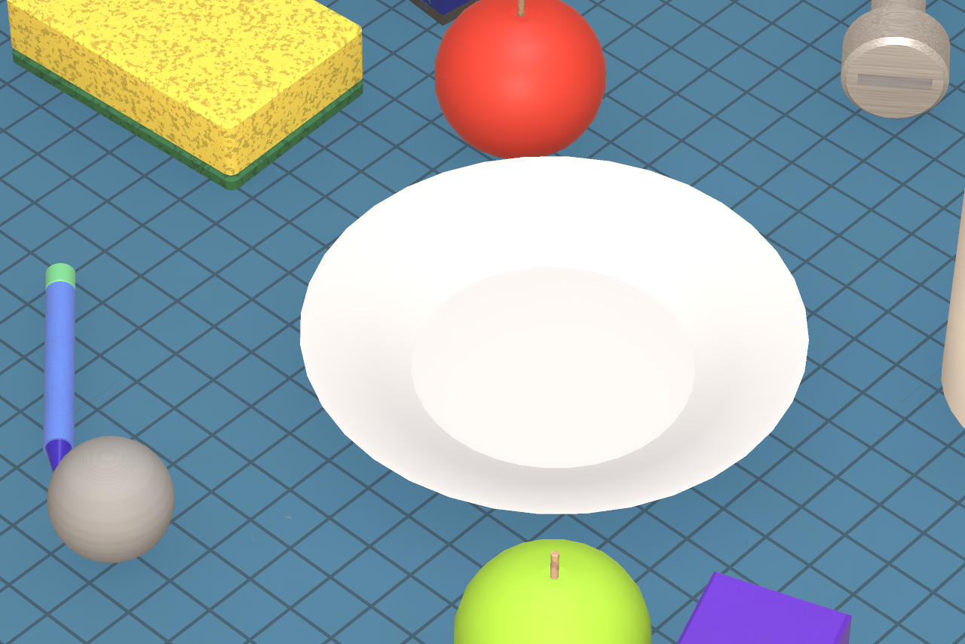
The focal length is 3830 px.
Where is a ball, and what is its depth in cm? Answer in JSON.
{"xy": [111, 499], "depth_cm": 117.8}
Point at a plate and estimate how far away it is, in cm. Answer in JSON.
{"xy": [554, 335], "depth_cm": 127.4}
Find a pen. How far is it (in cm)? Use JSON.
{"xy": [59, 363], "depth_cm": 125.5}
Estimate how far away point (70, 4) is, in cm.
135.1
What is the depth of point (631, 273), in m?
1.294
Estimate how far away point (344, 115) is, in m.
1.358
